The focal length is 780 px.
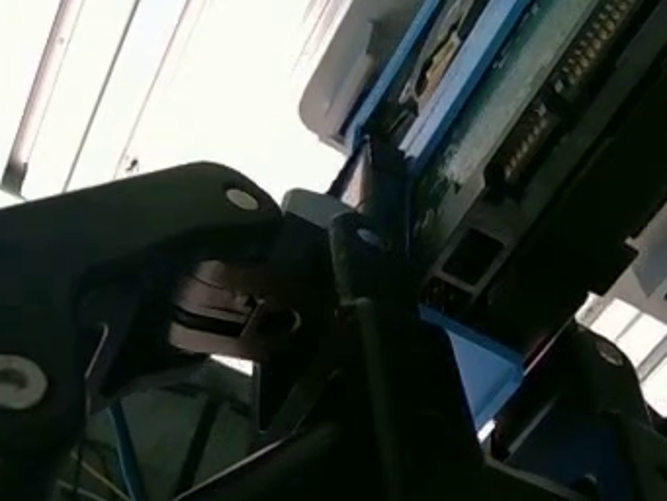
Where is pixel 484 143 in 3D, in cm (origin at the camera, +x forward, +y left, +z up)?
(11.8, -2.3, 1.6)

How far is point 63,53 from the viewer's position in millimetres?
299

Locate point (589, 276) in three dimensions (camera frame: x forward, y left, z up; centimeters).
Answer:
(11.1, -3.8, -0.4)

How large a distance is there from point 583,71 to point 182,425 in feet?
4.77

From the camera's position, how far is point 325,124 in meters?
0.29

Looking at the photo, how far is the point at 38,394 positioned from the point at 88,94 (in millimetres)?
255

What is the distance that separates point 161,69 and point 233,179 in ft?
0.65

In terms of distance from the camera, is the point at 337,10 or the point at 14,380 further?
the point at 337,10

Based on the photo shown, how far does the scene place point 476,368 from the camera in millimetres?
118

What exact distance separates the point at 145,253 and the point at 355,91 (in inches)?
7.82

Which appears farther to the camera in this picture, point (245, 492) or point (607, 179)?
point (607, 179)

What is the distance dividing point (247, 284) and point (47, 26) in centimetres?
22.2

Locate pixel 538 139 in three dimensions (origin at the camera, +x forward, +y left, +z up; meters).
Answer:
(0.107, -0.029, 0.015)

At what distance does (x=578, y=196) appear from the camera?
0.346 feet

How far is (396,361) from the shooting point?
0.09 meters

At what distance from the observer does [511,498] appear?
0.289 feet

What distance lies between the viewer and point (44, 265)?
0.285ft

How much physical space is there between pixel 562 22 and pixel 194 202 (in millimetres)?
57

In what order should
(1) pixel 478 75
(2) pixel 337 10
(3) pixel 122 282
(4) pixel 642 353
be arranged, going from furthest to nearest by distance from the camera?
(4) pixel 642 353
(2) pixel 337 10
(1) pixel 478 75
(3) pixel 122 282

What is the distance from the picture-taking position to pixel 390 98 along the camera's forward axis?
208 mm

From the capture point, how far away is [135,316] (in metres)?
0.10

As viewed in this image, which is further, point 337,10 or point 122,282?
point 337,10

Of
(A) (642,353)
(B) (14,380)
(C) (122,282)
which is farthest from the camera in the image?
(A) (642,353)
